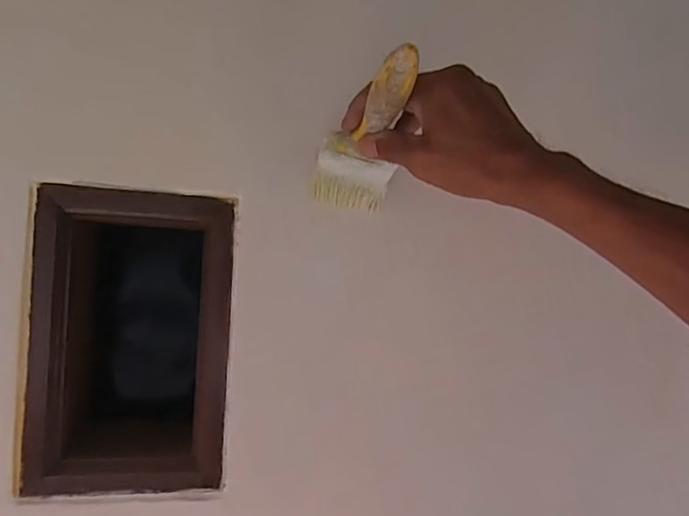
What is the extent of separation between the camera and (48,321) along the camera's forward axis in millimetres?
424

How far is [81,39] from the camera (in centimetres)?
52.9

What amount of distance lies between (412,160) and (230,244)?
18.6cm

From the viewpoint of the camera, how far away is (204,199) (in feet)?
1.494

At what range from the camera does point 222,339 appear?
0.453 metres

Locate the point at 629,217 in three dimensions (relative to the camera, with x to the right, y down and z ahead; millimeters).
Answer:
(146, -21, 270)

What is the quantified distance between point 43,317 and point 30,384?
2.15 inches

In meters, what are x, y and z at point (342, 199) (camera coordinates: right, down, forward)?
(-0.002, -0.052, 0.467)

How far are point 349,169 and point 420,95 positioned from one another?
0.395ft

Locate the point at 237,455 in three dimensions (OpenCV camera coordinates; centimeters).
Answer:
(-9.4, 17.3, 46.2)

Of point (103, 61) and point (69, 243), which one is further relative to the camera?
point (103, 61)

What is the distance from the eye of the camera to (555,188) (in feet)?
0.968

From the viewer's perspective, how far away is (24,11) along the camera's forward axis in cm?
50.9

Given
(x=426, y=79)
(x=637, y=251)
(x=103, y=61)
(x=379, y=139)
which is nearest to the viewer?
(x=637, y=251)

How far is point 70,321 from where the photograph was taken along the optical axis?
44.7cm

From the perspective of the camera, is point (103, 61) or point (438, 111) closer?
point (438, 111)

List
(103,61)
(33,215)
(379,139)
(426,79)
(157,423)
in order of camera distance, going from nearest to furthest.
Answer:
(426,79) < (379,139) < (33,215) < (103,61) < (157,423)

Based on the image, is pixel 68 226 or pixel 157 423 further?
pixel 157 423

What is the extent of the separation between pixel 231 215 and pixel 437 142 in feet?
0.656

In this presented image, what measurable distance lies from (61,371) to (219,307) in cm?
13.8

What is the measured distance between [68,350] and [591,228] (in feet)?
1.347

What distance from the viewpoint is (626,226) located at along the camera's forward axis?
0.890 feet

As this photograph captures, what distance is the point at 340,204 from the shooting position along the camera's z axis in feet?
1.544
